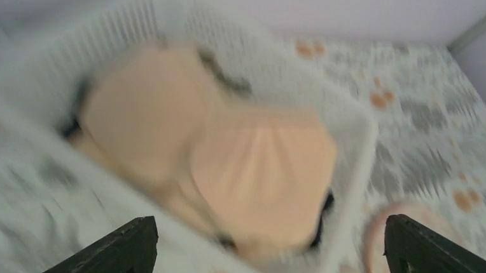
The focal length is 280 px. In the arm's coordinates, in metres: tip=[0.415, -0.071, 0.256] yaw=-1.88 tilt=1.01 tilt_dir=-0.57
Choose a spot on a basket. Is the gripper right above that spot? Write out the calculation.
Basket: pixel (58, 51)
Going straight down, the gripper lands at: (183, 270)
Offset right in the picture ≈ -0.156 m
Offset up in the picture ≈ 0.181 m
Picture right, in the arm's axes = (cos(yaw), sin(yaw)) = (cos(-1.88), sin(-1.88)) = (-0.304, -0.953)
Picture up, in the arm's axes = (-sin(yaw), cos(yaw)) = (0.953, -0.304)
Move = offset right × picture right + offset up × picture up = -0.156 × (-0.304, -0.953) + 0.181 × (0.953, -0.304) = (0.220, 0.094) m
Target = tip + move = (0.415, -0.071) + (0.220, 0.094) = (0.635, 0.023) m
Length of the move = √(0.220² + 0.094²) = 0.239 m
Lined up (within 0.02 m)? 0.239 ≥ 0.02, so no
